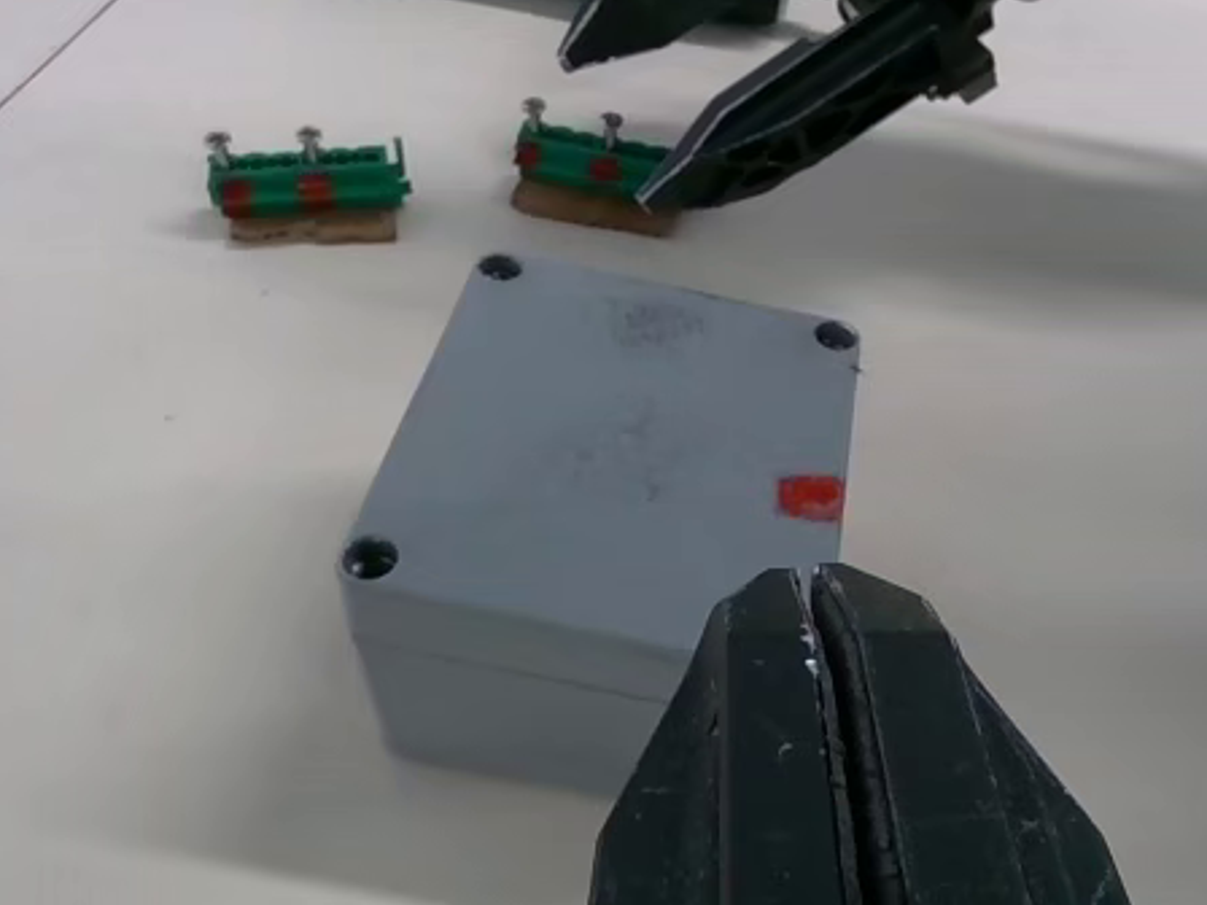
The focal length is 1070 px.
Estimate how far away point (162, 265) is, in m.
0.269
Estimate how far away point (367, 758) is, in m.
0.195
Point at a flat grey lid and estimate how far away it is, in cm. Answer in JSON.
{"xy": [623, 426], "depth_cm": 17.8}
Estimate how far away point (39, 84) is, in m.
0.310
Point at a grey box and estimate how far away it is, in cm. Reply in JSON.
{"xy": [518, 669], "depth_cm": 16.6}
